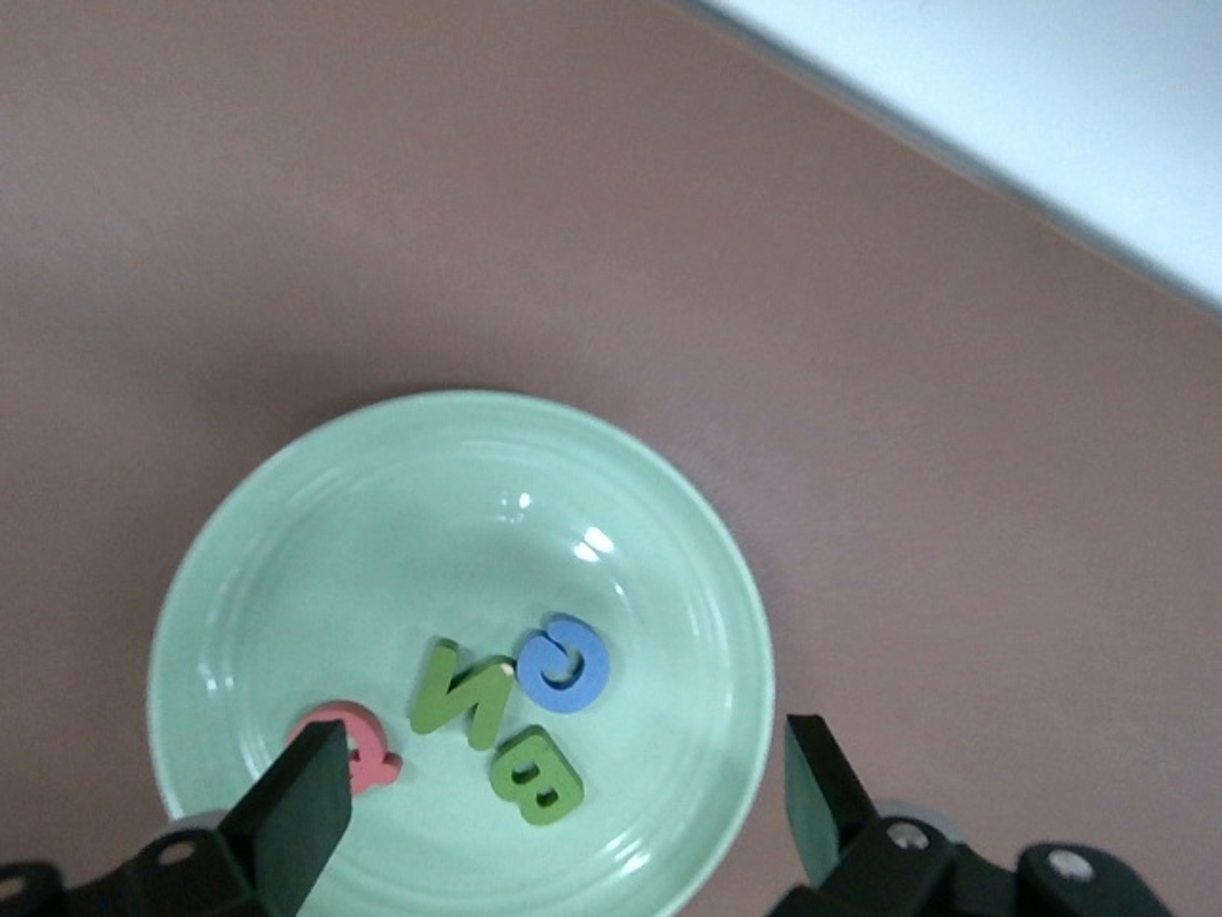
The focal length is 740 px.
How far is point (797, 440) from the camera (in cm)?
27.4
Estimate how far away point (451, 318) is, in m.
0.259
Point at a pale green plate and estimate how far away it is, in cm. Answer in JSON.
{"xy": [461, 516], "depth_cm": 25.8}
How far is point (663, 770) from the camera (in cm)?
26.5
